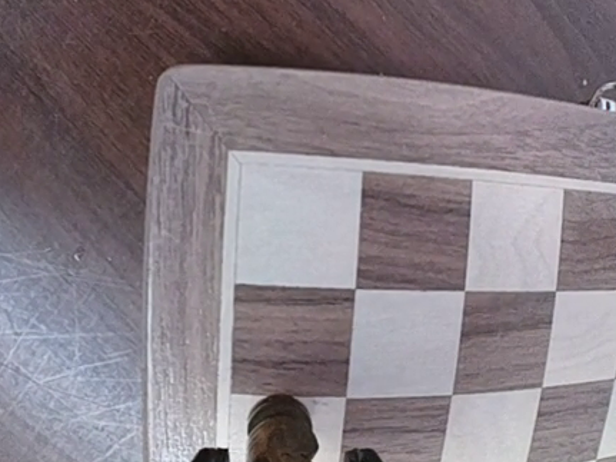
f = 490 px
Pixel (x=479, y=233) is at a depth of 0.126m.
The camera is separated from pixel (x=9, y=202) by 0.136m.
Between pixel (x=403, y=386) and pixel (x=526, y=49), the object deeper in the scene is pixel (x=526, y=49).
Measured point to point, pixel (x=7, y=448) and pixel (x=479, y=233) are 0.174m apart.
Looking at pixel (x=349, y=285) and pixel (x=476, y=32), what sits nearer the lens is pixel (x=349, y=285).
